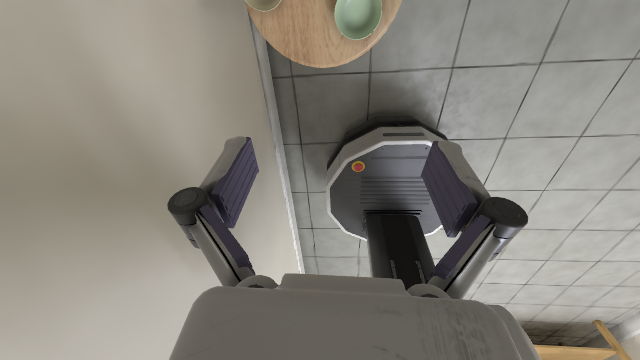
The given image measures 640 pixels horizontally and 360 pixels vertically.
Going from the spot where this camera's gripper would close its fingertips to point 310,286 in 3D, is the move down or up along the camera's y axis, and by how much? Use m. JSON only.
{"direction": "down", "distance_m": 0.041}

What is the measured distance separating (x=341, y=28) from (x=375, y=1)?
0.221 ft

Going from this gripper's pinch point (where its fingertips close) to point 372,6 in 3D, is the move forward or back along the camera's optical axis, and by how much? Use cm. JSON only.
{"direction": "forward", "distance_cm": 27.7}

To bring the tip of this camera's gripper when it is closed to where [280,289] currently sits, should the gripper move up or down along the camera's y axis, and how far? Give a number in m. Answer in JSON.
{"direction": "down", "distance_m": 0.040}

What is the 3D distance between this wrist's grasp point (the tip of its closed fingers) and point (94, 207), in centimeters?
30.5

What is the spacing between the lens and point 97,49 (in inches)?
10.83

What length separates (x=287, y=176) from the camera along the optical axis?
1212 mm

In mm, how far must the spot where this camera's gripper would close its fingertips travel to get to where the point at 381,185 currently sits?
813

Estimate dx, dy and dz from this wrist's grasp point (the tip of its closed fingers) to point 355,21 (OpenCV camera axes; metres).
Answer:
(0.053, -0.273, 0.294)

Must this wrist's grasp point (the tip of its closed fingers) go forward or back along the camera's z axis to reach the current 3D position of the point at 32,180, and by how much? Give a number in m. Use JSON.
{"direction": "forward", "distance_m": 0.081}

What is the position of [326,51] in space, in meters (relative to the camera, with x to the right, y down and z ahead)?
(0.013, -0.254, 0.469)

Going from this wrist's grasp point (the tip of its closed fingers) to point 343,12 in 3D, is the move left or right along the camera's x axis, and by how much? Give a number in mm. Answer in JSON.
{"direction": "right", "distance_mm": 31}

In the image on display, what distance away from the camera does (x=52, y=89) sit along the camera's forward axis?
0.23m

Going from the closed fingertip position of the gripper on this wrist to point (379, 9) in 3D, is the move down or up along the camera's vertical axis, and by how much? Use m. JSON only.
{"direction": "up", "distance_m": 0.272}

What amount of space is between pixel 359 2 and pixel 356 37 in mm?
55

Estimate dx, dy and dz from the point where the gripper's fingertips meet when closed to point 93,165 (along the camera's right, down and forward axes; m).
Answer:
(-0.269, -0.003, 0.135)

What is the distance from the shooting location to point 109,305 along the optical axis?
28.9cm

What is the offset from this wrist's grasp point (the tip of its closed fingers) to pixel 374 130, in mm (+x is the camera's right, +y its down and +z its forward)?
(192, -170, 746)

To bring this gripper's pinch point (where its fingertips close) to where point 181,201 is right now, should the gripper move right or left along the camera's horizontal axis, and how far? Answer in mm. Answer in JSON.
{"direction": "left", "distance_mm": 65}

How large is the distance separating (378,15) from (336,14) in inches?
2.81
